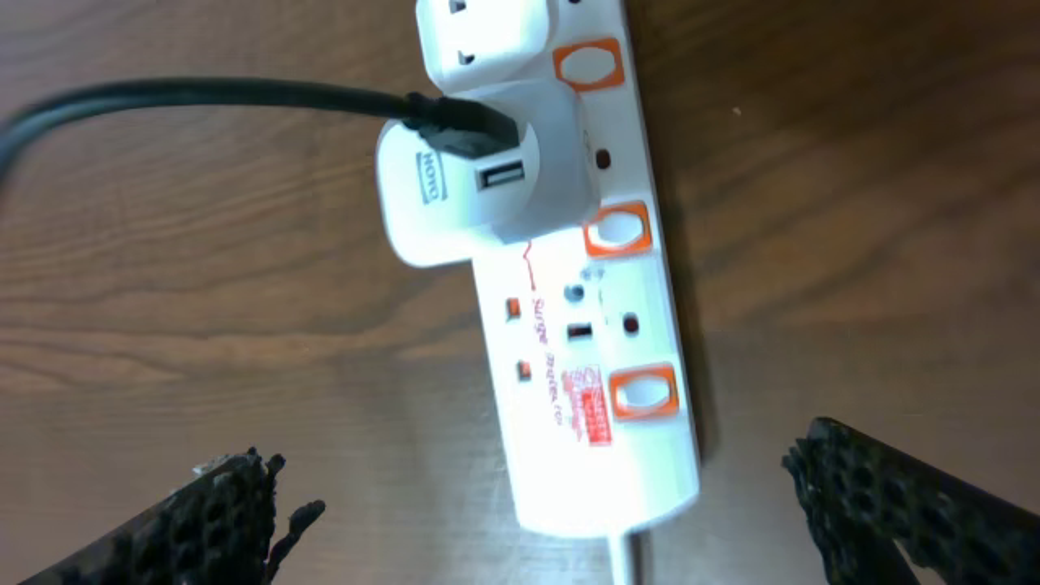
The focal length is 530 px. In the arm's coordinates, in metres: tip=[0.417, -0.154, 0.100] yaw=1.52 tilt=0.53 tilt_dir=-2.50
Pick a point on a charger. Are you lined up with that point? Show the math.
Charger: at (467, 205)
Going straight down, the gripper lands at: (607, 387)
Error right in the image ≈ -0.034 m
Error up in the image ≈ 0.057 m
Image right, in the arm's axes = (cos(yaw), sin(yaw)) = (cos(1.52), sin(1.52)) = (0.051, 0.999)
Image up, in the arm's axes = (-sin(yaw), cos(yaw)) = (-0.999, 0.051)
Move = error right × image right + error up × image up = -0.034 × (0.051, 0.999) + 0.057 × (-0.999, 0.051) = (-0.059, -0.031) m
New position = tip + move = (0.417, -0.154) + (-0.059, -0.031) = (0.358, -0.185) m
Length of the move = √((-0.059)² + (-0.031)²) = 0.067 m
Lined up (within 0.02 m)? 0.067 ≥ 0.02, so no
